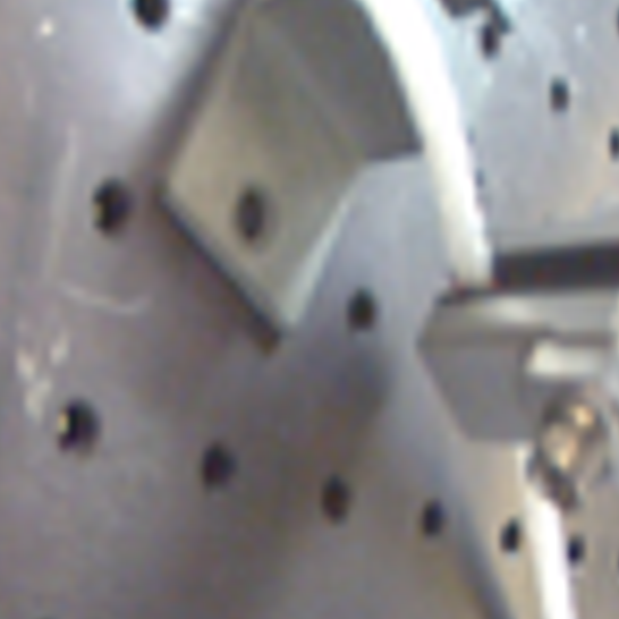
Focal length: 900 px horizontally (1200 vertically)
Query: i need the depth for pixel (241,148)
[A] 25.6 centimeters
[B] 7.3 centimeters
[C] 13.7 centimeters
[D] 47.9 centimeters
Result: C
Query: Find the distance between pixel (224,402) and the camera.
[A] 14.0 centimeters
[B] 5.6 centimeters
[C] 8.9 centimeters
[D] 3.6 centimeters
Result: A
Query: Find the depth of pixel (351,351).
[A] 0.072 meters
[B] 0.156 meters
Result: B
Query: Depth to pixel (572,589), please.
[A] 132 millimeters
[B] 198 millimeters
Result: B
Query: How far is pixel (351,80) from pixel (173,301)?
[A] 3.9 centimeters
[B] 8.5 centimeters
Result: A
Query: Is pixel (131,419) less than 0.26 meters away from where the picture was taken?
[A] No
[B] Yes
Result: B
